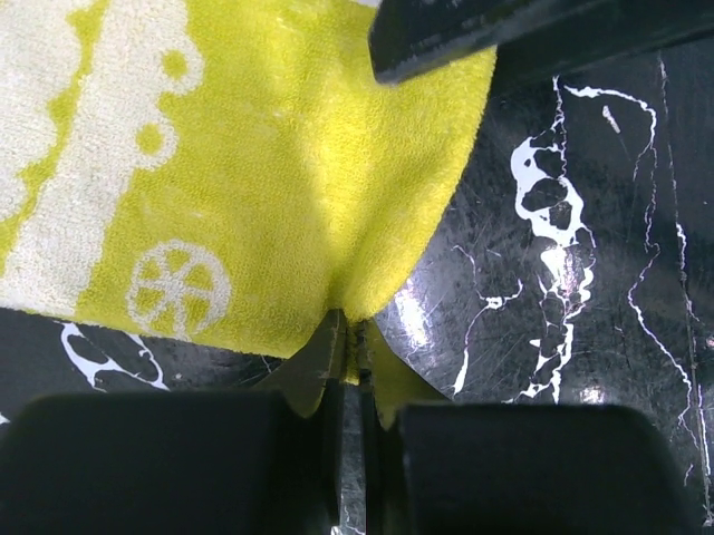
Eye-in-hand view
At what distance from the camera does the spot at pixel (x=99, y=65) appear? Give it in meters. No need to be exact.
0.12m from the camera.

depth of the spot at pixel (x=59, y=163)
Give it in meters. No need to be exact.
Estimated at 0.12m.

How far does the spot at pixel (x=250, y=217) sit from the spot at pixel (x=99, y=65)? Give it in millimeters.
Around 57mm, point to point.

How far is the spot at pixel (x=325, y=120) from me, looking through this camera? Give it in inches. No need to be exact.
Depth: 5in.

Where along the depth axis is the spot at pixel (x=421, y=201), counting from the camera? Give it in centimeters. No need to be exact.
13cm from the camera.

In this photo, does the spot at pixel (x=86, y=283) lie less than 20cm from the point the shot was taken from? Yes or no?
yes

